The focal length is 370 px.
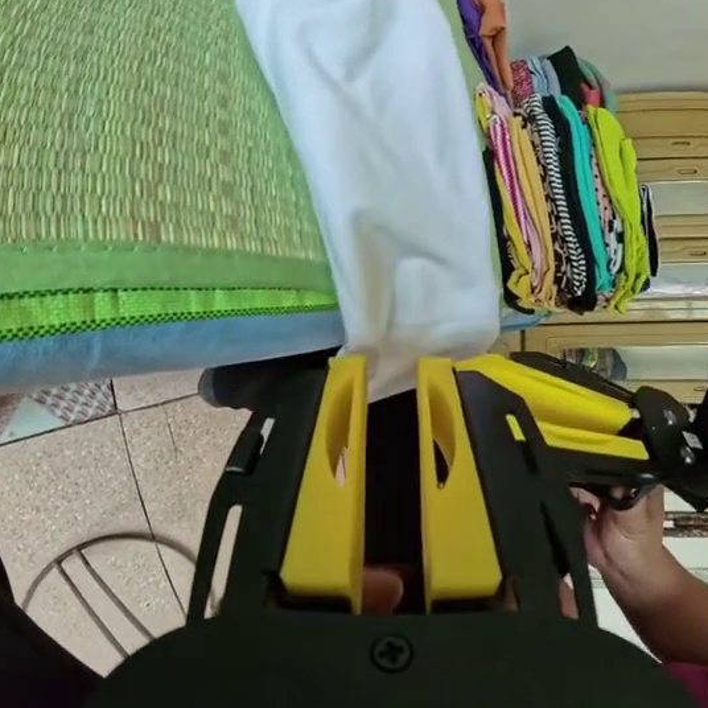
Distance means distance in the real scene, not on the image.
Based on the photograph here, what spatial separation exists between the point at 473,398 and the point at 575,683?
7.3 cm

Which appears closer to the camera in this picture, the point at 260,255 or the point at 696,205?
the point at 260,255

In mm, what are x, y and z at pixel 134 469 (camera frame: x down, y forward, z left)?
(263, 774, 526)

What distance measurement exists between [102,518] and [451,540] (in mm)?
936

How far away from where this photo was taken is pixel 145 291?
0.14m

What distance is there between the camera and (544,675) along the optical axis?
0.04 metres

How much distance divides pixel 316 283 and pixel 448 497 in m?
0.19

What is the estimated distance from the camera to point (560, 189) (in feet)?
2.10

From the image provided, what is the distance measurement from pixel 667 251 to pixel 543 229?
4.667 ft

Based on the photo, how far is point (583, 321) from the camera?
176.1 centimetres

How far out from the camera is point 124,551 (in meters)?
0.73

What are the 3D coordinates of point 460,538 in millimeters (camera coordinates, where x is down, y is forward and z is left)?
(36, 65, -20)

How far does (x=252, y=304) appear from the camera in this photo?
198 mm

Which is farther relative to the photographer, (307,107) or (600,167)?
(600,167)

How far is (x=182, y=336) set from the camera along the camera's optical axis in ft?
0.57

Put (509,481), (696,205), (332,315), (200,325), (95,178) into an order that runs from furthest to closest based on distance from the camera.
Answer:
(696,205) → (332,315) → (200,325) → (95,178) → (509,481)

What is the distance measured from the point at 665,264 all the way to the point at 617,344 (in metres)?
0.50

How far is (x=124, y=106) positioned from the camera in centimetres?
12.3

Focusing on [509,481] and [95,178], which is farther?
[95,178]

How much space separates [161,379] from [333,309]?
740mm

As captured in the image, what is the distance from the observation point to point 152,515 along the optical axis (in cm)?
80.3

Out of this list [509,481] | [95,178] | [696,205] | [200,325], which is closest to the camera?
[509,481]

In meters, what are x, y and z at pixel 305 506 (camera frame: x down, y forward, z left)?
(0.032, 0.074, 0.011)
